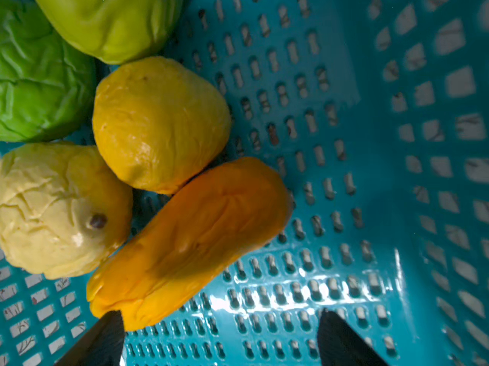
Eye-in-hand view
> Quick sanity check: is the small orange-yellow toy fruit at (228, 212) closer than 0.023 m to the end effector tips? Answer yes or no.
No.
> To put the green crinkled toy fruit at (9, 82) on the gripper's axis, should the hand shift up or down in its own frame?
Up.
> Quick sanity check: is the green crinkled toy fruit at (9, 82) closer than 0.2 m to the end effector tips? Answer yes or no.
Yes.
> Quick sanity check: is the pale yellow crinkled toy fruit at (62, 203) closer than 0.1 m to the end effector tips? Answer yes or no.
Yes.
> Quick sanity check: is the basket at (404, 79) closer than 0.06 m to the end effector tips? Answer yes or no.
No.
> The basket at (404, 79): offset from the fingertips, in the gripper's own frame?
Right by 0.062 m, then up by 0.078 m, then forward by 0.027 m.
